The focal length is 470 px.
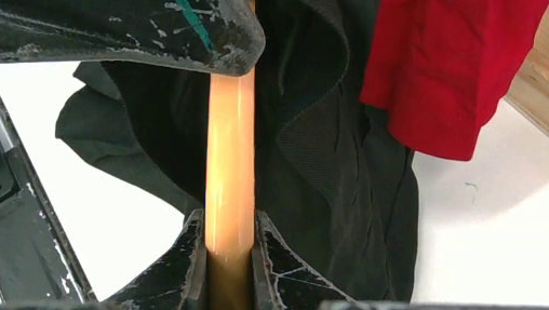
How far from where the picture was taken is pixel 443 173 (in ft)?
1.33

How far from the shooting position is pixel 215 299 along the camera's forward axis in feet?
0.34

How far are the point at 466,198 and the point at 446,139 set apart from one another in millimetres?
117

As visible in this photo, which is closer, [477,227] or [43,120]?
[477,227]

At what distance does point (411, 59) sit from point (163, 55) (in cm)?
22.3

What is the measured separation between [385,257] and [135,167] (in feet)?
0.75

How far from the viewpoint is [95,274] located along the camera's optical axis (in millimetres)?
380

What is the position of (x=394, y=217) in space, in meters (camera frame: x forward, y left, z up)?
(0.366, -0.091, -0.048)

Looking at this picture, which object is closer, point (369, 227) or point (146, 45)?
point (146, 45)

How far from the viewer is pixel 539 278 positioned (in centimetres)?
36.0

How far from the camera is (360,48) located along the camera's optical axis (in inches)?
16.07

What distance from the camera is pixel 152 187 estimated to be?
1.349 ft

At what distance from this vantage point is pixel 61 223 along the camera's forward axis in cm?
40.5

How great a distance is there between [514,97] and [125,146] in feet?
1.15

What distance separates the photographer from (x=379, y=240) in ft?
1.13

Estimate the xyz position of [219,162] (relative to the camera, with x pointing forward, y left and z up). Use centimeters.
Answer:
(11.4, 1.4, -0.2)

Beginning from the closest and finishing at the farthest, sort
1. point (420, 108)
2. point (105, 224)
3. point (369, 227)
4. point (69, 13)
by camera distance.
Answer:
1. point (69, 13)
2. point (420, 108)
3. point (369, 227)
4. point (105, 224)

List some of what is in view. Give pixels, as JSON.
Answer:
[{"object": "hanger", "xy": [230, 153]}]
